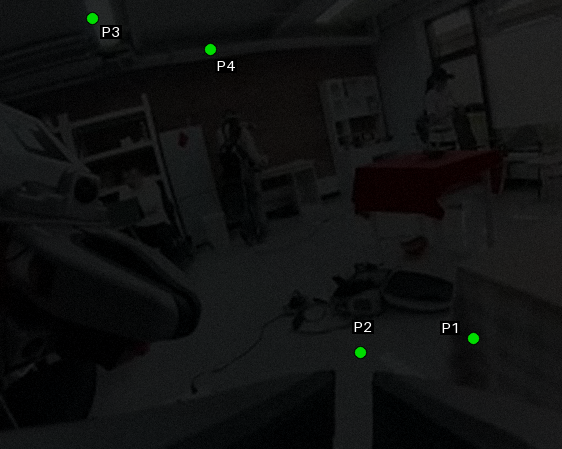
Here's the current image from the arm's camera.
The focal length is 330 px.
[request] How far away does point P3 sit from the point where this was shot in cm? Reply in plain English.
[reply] I'd estimate 257 cm.
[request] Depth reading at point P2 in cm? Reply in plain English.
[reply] Maybe 157 cm.
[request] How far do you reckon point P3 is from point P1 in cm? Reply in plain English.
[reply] 355 cm or so.
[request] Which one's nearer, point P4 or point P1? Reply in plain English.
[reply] The nearer one is point P1.
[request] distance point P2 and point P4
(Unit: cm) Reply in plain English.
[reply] I get 444 cm.
